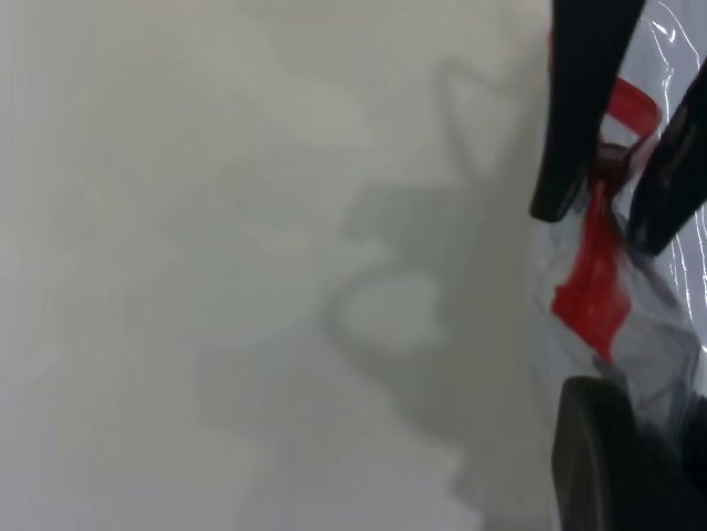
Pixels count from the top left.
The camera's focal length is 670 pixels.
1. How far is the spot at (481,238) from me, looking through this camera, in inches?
Estimated at 10.2 in.
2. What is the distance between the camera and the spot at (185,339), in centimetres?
Close to 25.9 cm.
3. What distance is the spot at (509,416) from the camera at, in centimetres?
I'd say 22.8 cm.
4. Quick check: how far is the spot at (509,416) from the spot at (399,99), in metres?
I'd say 0.142 m.
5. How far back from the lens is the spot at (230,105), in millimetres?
Roughly 300 mm from the viewpoint.
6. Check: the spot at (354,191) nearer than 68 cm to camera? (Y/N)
Y
